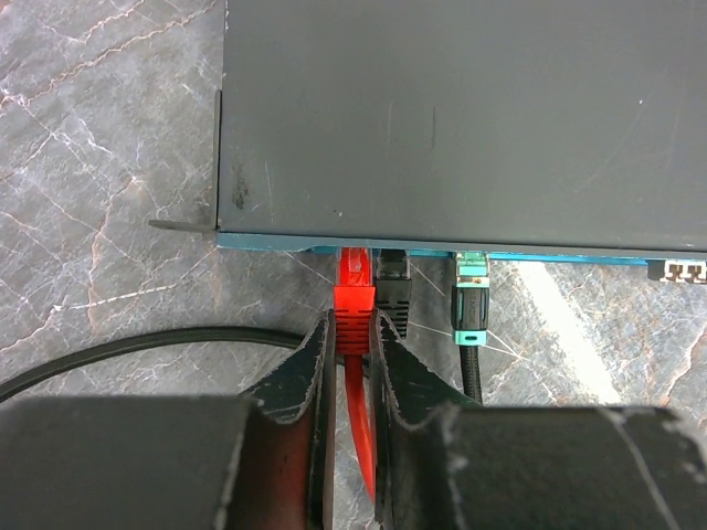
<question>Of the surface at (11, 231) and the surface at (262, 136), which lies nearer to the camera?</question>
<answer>surface at (262, 136)</answer>
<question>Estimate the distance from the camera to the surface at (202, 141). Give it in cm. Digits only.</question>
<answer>16.7</answer>
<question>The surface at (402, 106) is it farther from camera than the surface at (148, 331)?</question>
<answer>No</answer>
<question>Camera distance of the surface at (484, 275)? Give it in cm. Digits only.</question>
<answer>15.1</answer>
